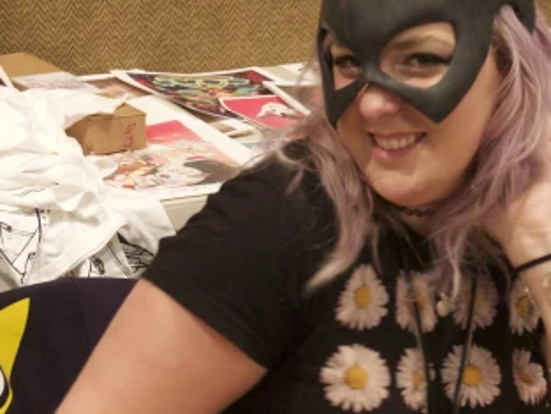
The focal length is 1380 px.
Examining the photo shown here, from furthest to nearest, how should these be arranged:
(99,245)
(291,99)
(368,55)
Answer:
(291,99) → (99,245) → (368,55)

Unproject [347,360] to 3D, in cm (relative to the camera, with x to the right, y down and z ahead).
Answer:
(7, 15, 132)

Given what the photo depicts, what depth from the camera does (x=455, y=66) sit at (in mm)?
1208

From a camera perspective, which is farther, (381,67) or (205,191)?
(205,191)

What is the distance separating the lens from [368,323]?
1325mm

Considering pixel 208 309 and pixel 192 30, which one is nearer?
pixel 208 309

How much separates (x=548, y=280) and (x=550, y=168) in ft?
0.38

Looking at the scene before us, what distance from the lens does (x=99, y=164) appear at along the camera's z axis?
2051 millimetres

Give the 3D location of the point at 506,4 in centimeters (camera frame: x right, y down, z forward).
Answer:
(21, -19, 126)

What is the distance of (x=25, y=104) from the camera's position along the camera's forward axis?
2.08 metres

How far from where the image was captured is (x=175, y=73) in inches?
105

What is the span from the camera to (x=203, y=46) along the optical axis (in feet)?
8.77

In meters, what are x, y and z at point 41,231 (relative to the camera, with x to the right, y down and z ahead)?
(-0.31, 0.03, 1.86)

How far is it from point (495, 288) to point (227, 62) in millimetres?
1430

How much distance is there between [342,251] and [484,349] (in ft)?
0.63

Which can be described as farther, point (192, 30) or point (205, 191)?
point (192, 30)

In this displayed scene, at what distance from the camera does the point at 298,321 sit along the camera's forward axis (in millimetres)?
1312

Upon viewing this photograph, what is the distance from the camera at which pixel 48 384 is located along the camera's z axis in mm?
1359

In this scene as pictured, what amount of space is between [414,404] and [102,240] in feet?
2.15

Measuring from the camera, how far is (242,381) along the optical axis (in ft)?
4.24

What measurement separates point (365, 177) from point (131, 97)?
1171 mm

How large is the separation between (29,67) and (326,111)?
1236 millimetres

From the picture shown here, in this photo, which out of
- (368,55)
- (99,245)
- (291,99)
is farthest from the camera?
(291,99)
